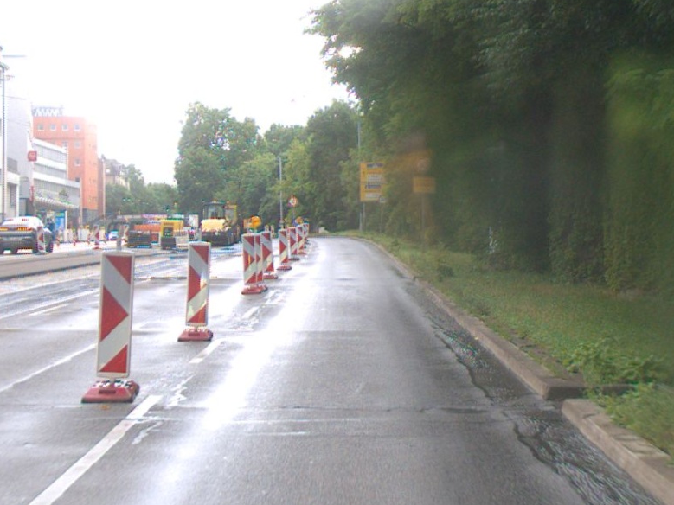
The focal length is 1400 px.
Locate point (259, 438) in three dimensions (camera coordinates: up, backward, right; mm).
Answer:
(-1281, -10137, -560)

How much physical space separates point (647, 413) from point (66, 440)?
420cm

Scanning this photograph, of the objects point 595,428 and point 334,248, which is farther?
point 334,248

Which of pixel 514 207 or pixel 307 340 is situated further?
pixel 514 207

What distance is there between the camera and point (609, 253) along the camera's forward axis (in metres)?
27.7

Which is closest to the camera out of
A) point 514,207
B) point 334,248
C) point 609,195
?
point 609,195

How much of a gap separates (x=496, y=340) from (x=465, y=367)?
2.45 metres

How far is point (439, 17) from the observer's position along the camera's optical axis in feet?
95.6

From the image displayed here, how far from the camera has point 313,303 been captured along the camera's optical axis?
26525 millimetres

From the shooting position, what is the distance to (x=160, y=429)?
1075 cm

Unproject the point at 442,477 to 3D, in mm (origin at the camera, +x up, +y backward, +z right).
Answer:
(-1336, -8709, 659)

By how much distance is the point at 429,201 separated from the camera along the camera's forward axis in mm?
65628

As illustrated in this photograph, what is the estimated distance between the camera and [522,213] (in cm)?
3468

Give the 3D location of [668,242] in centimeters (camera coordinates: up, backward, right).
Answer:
(16, -2250, 537)

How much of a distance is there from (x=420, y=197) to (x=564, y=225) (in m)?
35.3

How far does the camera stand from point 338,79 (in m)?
34.4

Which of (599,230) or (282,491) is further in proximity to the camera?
(599,230)

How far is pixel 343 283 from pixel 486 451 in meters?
24.8

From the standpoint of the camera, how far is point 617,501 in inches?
305

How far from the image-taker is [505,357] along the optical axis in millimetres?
15931

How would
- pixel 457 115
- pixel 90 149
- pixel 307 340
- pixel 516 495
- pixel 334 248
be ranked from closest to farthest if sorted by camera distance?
pixel 516 495, pixel 90 149, pixel 307 340, pixel 457 115, pixel 334 248

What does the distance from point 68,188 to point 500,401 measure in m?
4.19

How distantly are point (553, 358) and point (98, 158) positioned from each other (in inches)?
213
